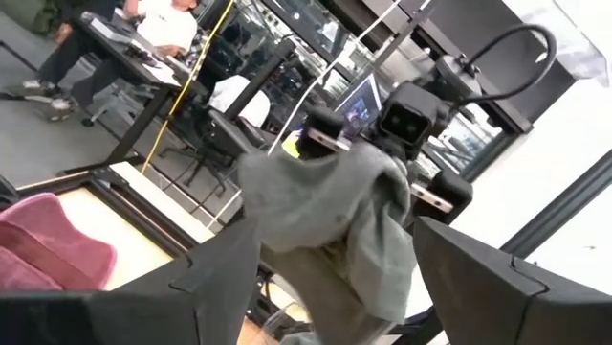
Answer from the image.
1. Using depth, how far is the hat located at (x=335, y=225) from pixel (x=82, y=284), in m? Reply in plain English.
Looks like 0.41m.
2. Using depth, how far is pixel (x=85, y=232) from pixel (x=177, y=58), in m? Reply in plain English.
Looks like 1.97m.
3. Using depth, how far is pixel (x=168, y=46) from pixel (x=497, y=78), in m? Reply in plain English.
Looks like 2.81m.
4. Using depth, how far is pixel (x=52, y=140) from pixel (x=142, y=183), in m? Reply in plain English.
Looks like 1.76m.
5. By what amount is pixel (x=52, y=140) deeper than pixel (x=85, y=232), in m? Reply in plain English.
By about 1.44m.
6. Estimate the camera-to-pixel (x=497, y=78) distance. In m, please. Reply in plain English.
I'd estimate 2.83m.
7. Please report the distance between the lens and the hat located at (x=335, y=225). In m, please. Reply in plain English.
I'd say 0.25m.
